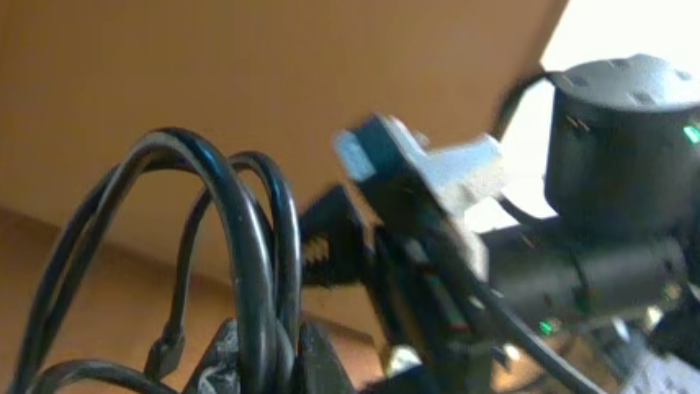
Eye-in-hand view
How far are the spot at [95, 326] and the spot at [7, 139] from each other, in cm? The Euclidean distance from the spot at [95, 326] to the spot at [7, 139] measures 39.8 centimeters.
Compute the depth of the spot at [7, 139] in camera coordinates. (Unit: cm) The distance between the lens and the spot at [7, 139] is 84.5 centimeters.
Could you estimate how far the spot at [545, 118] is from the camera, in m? The camera sees the spot at [545, 118] at a depth of 0.242 meters.
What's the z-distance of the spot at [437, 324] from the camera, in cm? The estimated depth of the spot at [437, 324] from the camera is 22.1 centimeters.
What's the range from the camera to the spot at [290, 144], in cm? The estimated depth of the spot at [290, 144] from the camera is 87.5 centimeters.
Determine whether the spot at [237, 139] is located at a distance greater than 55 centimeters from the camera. Yes
